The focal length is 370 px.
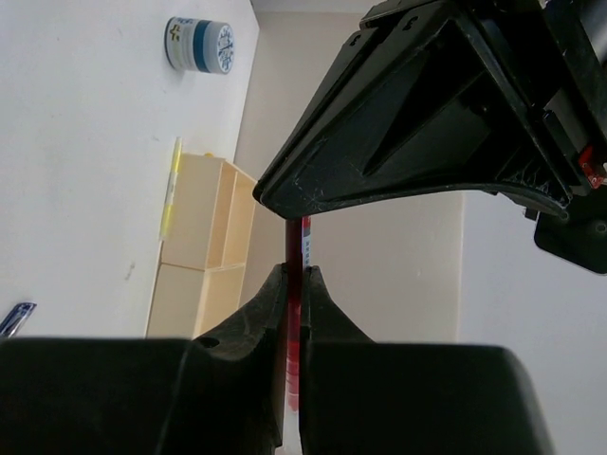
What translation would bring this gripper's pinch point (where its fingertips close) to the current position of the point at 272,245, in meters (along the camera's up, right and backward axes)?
(-0.023, -0.075, -0.626)

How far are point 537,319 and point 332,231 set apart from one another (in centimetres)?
45.1

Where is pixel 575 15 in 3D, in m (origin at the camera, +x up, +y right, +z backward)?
(0.063, 0.080, -0.112)

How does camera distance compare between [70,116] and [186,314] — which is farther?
[186,314]

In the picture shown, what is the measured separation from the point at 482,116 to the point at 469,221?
0.695 metres

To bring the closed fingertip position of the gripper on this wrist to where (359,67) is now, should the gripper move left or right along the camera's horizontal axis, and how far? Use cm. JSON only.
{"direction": "right", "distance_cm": 2.3}

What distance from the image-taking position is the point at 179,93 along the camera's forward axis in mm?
527

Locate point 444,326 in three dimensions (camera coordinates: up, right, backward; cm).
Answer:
(-19.7, 25.6, -71.8)

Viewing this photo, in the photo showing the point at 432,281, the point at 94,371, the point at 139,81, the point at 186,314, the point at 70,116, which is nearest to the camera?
the point at 94,371

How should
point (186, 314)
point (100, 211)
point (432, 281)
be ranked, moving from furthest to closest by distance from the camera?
point (432, 281), point (186, 314), point (100, 211)

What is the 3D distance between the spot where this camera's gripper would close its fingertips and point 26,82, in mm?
292

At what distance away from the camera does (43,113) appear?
0.309 meters

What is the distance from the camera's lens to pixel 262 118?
0.808 m

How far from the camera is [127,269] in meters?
0.470

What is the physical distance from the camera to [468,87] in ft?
0.403

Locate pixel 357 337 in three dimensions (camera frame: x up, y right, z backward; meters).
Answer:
(-0.024, 0.009, -0.078)

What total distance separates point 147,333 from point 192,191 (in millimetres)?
219

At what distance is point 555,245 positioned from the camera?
19.1 centimetres

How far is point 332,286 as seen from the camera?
0.751m

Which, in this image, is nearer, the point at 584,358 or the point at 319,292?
the point at 319,292

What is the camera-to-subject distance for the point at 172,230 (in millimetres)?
547

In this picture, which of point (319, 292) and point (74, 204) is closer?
point (319, 292)

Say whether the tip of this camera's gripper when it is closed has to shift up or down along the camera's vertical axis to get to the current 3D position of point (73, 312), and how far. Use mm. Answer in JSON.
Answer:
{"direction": "down", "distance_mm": 72}

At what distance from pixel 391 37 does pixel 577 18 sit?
0.182ft

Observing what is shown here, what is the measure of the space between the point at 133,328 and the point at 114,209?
180 mm

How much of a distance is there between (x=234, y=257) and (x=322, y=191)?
65.2 centimetres

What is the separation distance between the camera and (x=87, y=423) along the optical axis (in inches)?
1.15
